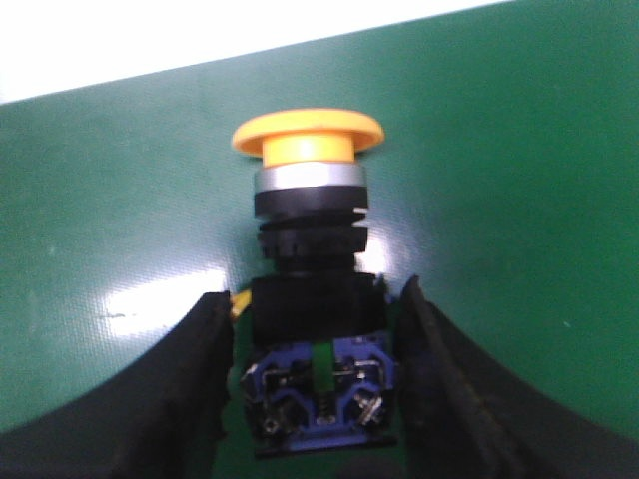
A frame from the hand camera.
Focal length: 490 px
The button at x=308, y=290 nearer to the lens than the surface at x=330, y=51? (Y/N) Y.
